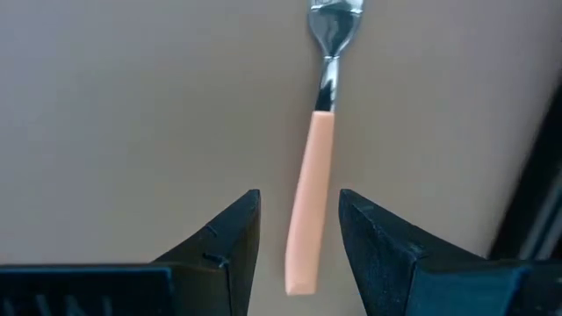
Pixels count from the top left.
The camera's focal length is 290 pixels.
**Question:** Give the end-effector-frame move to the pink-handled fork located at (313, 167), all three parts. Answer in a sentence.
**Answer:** Seen from the gripper's frame, the fingertips reach the pink-handled fork located at (313, 167) by moving 0.5 cm right, 0.4 cm up and 2.8 cm forward.

